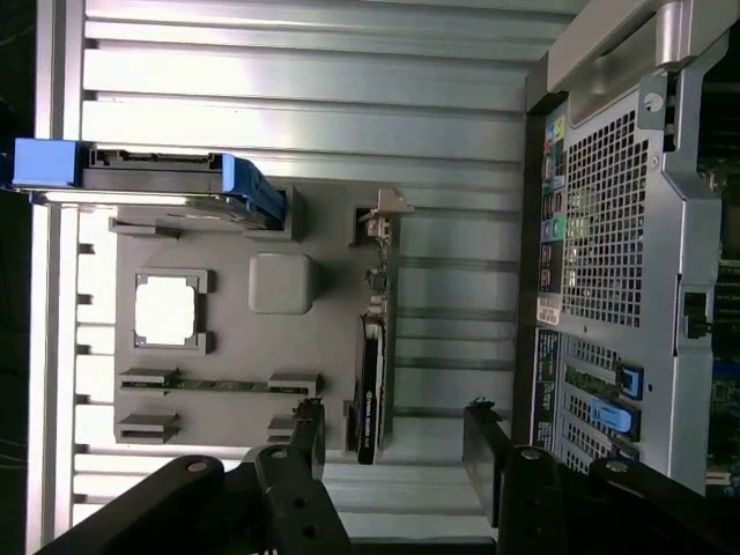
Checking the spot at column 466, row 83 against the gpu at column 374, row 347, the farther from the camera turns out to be the spot at column 466, row 83.
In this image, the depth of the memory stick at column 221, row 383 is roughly 34.7 cm.
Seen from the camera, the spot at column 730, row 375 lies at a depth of 34.6 cm.
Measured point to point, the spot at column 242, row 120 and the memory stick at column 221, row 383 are 20.5 cm apart.
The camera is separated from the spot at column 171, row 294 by 33.6 cm.
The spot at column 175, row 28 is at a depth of 35.4 cm.
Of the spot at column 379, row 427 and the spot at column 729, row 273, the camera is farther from the spot at column 729, row 273.
